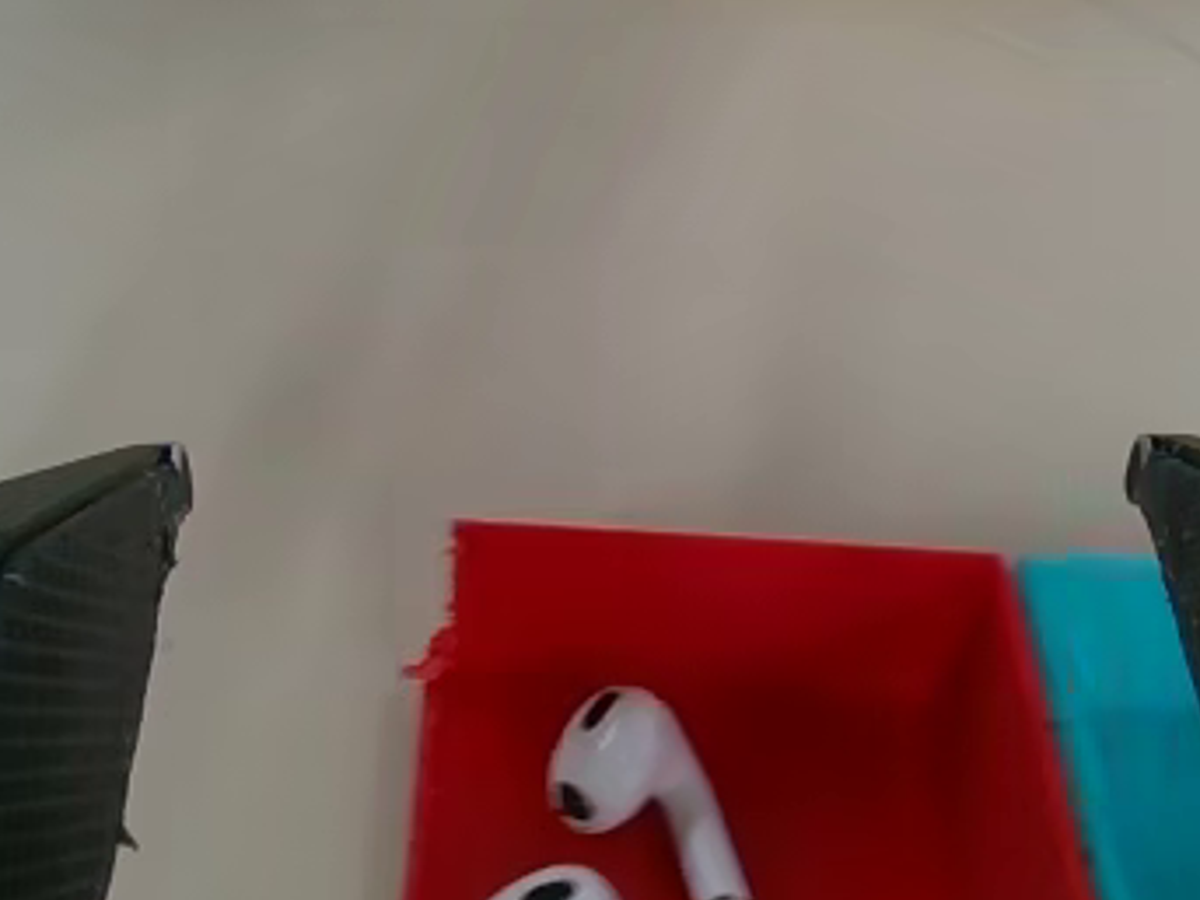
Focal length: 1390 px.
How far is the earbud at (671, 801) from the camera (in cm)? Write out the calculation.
True size: about 2.6 cm
Edge pixels: (568, 728), (733, 846)
Apparent size = sqrt((733 - 568)^2 + (846 - 728)^2) = 203 px
Distance from the camera = focal length * true size / apparent size = 1390 * 2.6 / 203 = 17.8 cm
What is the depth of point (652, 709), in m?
0.185
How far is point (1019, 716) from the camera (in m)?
0.176
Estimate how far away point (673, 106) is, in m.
0.310
